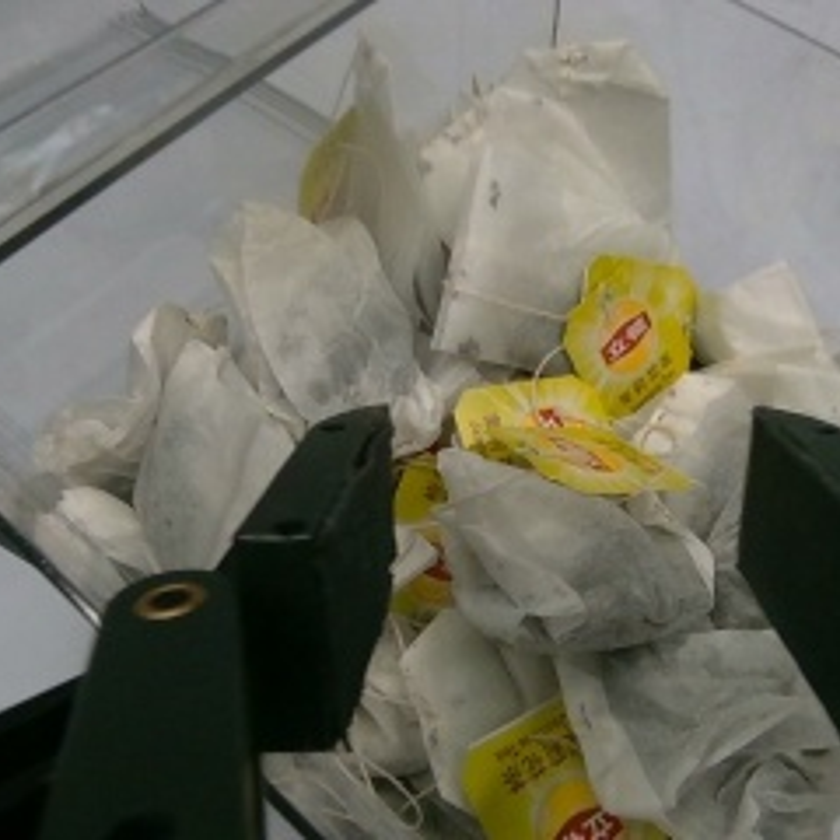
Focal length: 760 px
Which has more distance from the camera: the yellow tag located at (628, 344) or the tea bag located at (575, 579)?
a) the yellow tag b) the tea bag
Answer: a
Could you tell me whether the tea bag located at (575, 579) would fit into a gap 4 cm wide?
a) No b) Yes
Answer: b
